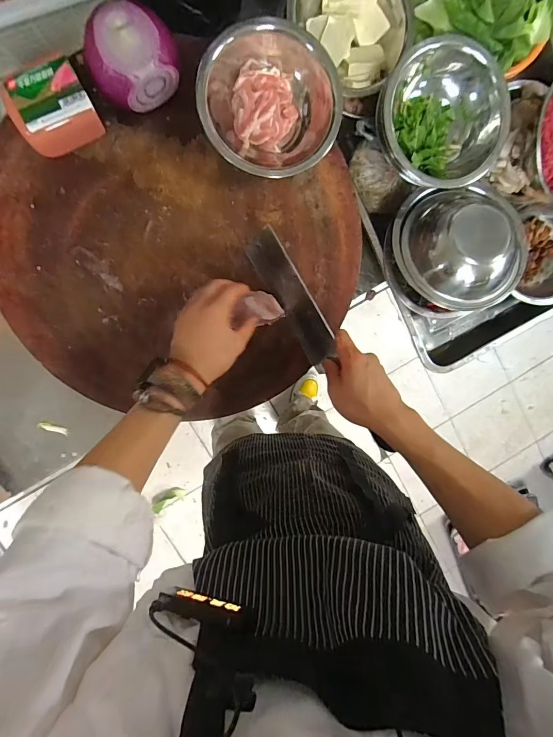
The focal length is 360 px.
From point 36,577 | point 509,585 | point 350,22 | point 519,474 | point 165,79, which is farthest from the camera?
point 519,474

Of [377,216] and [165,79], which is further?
[377,216]

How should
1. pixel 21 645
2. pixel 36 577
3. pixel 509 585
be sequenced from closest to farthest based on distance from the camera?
pixel 21 645 → pixel 36 577 → pixel 509 585

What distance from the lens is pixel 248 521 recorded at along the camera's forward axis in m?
0.504

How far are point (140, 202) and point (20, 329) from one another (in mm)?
226

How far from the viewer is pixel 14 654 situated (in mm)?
236

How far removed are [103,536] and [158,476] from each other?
43.90 inches

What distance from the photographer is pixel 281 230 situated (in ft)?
1.646

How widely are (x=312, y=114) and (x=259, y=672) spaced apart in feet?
1.892

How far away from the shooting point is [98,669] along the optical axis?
0.786 ft

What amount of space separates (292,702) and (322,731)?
0.025m

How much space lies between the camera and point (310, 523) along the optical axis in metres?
0.440

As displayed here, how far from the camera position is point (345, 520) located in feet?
1.453

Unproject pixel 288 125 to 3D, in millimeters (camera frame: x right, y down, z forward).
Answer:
(16, -318, 475)

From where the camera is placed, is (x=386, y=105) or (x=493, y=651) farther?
(x=386, y=105)

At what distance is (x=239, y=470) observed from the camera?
0.609 m

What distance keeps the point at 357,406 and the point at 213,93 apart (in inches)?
16.58

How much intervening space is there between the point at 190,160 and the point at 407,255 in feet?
1.052

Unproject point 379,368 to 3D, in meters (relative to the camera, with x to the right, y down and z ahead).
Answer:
(0.122, 0.000, 0.431)

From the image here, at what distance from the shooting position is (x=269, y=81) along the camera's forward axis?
0.448m

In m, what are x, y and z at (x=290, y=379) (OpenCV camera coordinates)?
(0.021, 0.015, 0.532)

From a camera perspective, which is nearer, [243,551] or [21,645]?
[21,645]

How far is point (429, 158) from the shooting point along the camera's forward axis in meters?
0.490
